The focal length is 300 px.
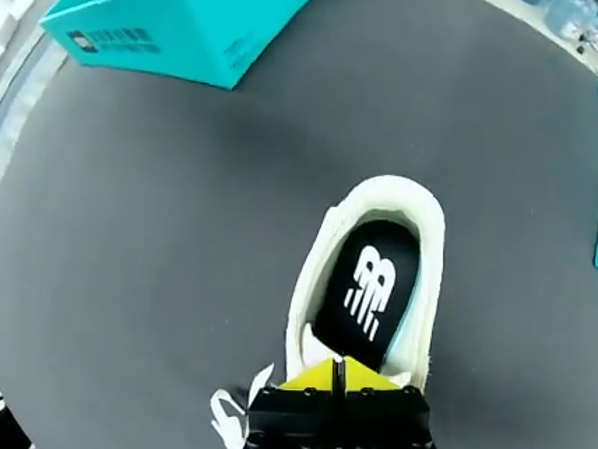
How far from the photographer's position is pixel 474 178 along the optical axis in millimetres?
231

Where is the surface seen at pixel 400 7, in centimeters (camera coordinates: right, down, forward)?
(11.4, -28.1, 28.3)

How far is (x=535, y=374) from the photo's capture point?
18.5 centimetres

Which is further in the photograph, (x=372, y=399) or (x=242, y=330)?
(x=242, y=330)

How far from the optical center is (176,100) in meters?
0.29

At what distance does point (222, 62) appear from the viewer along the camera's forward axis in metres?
0.24

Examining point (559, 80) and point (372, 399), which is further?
point (559, 80)

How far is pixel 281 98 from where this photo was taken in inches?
10.67

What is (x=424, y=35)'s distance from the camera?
0.884 ft

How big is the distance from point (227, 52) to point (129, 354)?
0.31 m

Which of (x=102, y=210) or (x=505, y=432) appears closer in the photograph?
(x=505, y=432)

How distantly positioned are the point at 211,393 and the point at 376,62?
0.36 metres

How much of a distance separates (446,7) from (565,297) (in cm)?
38.4

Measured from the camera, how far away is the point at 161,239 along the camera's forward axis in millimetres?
260

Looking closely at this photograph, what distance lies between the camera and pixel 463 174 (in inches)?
9.18

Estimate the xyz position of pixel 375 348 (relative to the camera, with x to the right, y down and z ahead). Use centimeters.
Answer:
(5.0, 8.4, 18.0)

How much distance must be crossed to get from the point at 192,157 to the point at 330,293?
185 mm

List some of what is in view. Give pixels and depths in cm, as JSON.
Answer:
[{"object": "black insole", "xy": [366, 288], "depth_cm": 19.3}]
